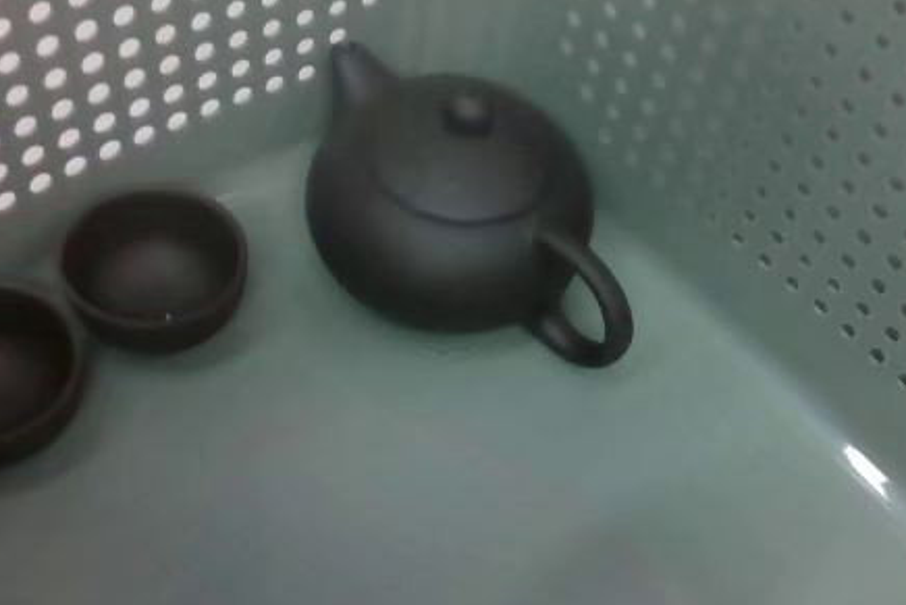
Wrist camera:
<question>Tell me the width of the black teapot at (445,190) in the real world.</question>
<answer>~8.0 cm.</answer>
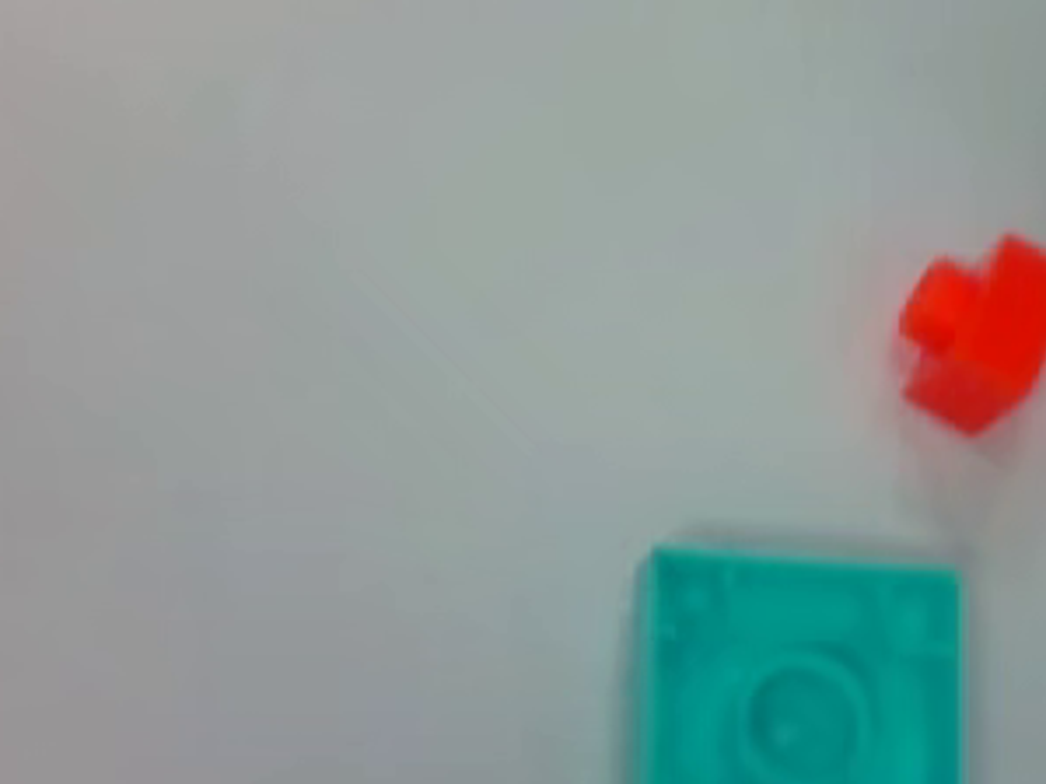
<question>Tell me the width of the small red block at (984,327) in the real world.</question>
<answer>~1.5 cm.</answer>
